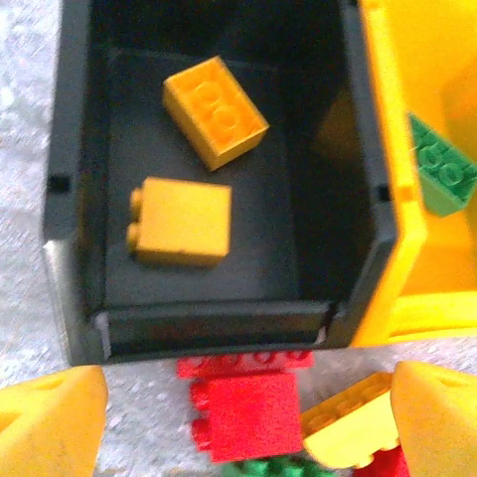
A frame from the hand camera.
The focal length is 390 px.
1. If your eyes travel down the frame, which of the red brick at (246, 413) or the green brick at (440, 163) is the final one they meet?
the red brick
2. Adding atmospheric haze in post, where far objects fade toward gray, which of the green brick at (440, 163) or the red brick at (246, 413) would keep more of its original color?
the red brick
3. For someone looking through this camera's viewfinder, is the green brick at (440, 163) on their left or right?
right
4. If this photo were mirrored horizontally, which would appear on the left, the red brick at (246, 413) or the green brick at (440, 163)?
the green brick
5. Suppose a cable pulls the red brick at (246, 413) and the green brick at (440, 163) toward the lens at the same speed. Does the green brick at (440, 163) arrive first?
no
